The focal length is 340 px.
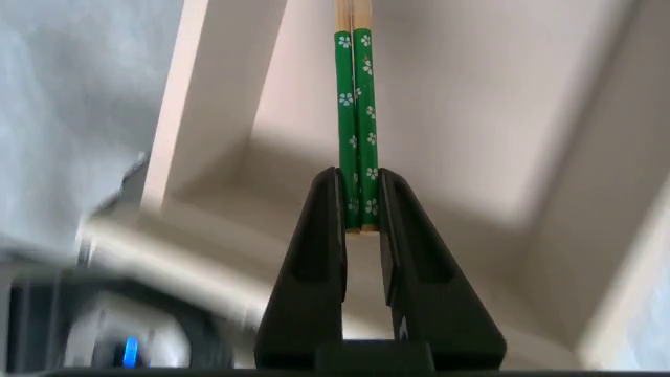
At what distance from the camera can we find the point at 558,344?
23.8 centimetres

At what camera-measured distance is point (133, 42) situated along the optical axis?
0.768 metres

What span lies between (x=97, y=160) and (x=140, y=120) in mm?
158

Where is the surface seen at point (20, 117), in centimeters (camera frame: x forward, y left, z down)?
(84.1, 77.7, -17.4)

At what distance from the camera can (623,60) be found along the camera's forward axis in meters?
0.302

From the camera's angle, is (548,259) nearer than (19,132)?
Yes

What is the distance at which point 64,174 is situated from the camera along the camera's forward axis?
0.847 metres

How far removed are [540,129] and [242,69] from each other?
286mm

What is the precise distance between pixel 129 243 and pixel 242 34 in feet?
0.582

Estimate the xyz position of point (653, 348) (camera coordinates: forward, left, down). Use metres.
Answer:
(0.667, -0.629, 0.315)

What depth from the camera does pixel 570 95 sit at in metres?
0.320

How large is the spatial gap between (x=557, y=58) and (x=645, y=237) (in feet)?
0.594

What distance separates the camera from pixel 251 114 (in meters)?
0.349

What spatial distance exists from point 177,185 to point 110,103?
708mm

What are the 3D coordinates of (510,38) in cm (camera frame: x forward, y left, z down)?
(31.1, -16.2, -13.7)

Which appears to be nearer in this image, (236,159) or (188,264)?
(188,264)

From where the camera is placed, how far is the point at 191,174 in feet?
0.864

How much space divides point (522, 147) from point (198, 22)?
1.003 feet

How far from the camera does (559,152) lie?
1.085 ft

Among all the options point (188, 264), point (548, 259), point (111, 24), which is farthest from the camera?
point (111, 24)

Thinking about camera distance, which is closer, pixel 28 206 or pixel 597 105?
pixel 597 105

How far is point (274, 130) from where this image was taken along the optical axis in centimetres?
36.1

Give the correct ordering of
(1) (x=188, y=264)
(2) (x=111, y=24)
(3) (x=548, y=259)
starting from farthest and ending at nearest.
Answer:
(2) (x=111, y=24) → (3) (x=548, y=259) → (1) (x=188, y=264)
